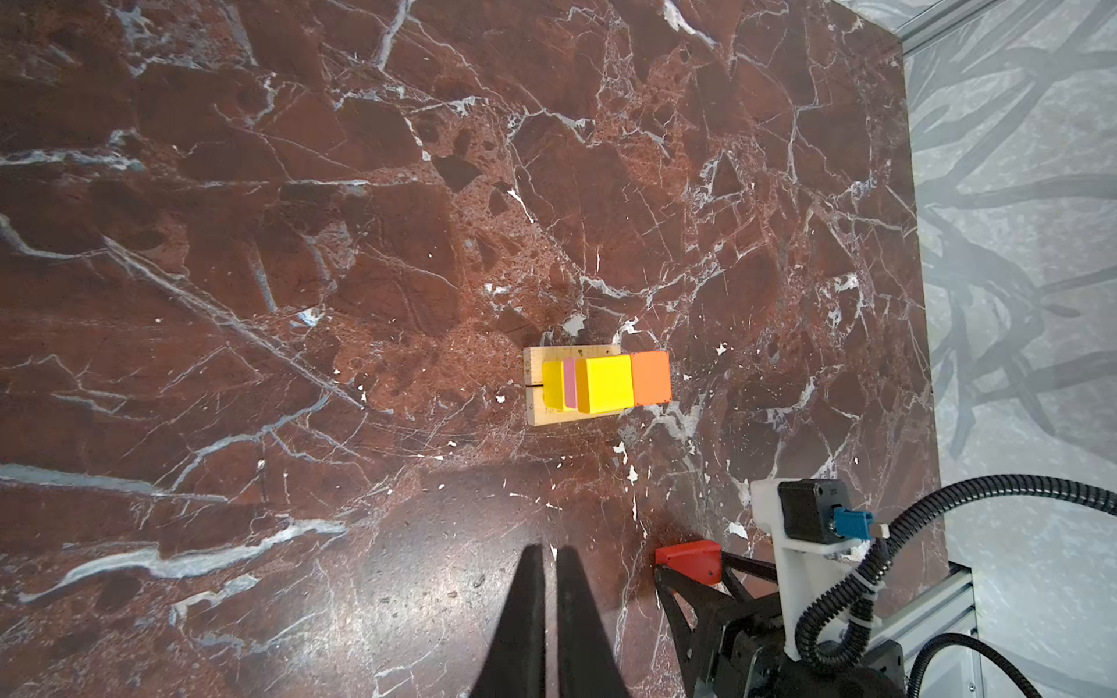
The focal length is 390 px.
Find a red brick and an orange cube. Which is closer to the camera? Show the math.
Red brick: at (688, 559), depth: about 32.1 cm
Orange cube: at (651, 378), depth: about 23.8 cm
Compare the depths: 23.8 < 32.1
Closer: orange cube
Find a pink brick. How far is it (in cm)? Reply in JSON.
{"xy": [569, 384], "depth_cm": 24.0}
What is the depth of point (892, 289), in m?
0.512
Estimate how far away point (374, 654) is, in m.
0.232
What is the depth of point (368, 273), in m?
0.242
